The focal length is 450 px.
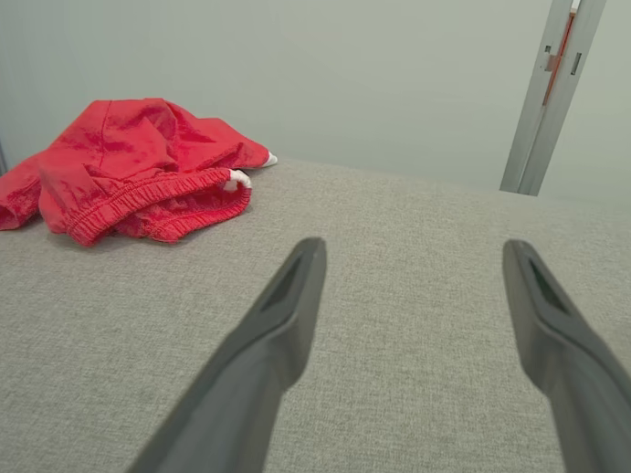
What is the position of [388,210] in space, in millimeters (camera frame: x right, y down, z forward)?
(68, -24, 405)

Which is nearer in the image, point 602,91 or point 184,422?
point 184,422

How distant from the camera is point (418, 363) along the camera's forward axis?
0.835 ft

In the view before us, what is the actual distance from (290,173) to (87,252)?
0.666 ft

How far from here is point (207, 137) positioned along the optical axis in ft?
1.47

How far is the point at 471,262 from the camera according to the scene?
13.27 inches

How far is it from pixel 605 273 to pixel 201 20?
0.71 m

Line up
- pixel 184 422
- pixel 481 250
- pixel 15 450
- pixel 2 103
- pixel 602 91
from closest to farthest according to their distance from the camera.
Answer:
pixel 184 422 → pixel 15 450 → pixel 481 250 → pixel 602 91 → pixel 2 103

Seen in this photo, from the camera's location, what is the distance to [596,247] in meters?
0.37

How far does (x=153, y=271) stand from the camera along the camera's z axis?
0.33 m

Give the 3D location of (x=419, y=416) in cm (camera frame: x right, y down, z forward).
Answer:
(5.4, 9.5, 22.8)

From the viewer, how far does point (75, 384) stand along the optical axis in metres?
0.25

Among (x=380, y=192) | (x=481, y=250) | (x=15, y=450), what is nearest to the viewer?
(x=15, y=450)

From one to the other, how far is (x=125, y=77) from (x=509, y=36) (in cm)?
66.0

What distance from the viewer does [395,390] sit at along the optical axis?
24.1 centimetres

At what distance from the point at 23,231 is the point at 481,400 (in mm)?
354

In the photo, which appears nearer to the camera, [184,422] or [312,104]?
[184,422]

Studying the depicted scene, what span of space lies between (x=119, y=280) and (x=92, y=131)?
0.13 m

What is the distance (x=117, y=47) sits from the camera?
81.8 cm

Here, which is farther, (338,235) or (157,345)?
(338,235)

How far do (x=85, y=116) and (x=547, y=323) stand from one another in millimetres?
383

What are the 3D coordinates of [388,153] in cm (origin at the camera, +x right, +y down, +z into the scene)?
(13.3, -15.2, 79.9)

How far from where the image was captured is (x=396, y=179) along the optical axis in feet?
1.59
